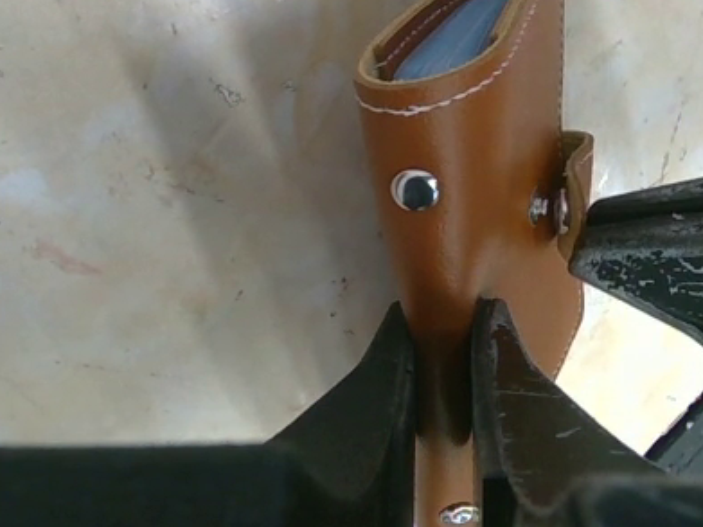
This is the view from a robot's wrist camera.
Query: If you measured straight from pixel x=153, y=419 to pixel x=338, y=58 with a ruler, what would you get (mm)?
Result: A string stretched from pixel x=153, y=419 to pixel x=338, y=58 would measure 77 millimeters.
Query: Check whether the distance from the camera to pixel x=351, y=85 is below 300 millimeters.
Result: yes
Query: how far away is pixel x=153, y=419 from the camera in this shot
[mm]
Result: Pixel x=153, y=419 sits 154 millimeters from the camera.
Query: Tell me the distance from the camera to pixel x=685, y=162. [mm]
Result: Relative to the camera, pixel x=685, y=162 sits at a depth of 217 millimeters.
Query: what is distance of pixel x=444, y=477 to the camera
[mm]
Result: The depth of pixel x=444, y=477 is 144 millimeters.
Query: For pixel x=391, y=80 and pixel x=338, y=58, whose distance to the camera is larger?
Result: Comparing how far pixel x=391, y=80 and pixel x=338, y=58 are from the camera, the farther is pixel x=338, y=58.
Query: Let me know the depth of pixel x=151, y=56. [mm]
Result: From the viewpoint of this photo, pixel x=151, y=56 is 132 millimeters away.
Query: What's the distance between pixel x=351, y=85 and pixel x=444, y=477 (mm)?
Result: Measured point to point, pixel x=351, y=85 and pixel x=444, y=477 are 77 millimeters apart.
